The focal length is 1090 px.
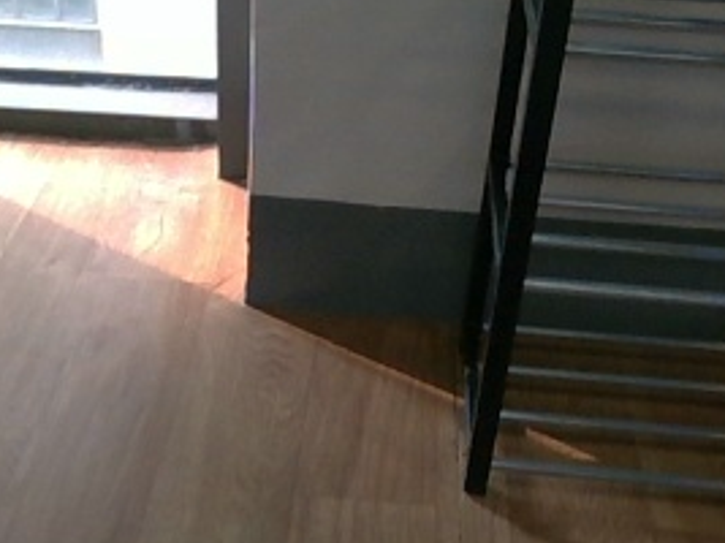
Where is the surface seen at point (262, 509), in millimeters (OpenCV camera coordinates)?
(-74, 175, 792)

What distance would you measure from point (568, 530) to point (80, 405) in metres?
0.401

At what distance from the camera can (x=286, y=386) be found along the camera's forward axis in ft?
3.020

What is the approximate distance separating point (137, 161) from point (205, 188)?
0.341 ft

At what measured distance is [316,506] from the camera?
798mm

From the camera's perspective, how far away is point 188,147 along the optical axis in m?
1.321

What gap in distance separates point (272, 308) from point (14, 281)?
0.256 m

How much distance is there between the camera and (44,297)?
1020 millimetres

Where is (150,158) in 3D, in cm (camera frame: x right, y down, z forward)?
(-25.3, -13.4, 128.5)

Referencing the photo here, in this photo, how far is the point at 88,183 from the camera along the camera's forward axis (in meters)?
1.229

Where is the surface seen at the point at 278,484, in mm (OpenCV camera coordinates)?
(-64, 161, 812)

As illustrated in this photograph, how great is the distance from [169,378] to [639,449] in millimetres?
391

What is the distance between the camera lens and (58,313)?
0.998m

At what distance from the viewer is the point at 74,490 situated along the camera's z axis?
2.610ft

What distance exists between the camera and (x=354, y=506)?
2.626 ft

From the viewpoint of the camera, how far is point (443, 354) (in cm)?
97.8

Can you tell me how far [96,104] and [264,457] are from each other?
683mm
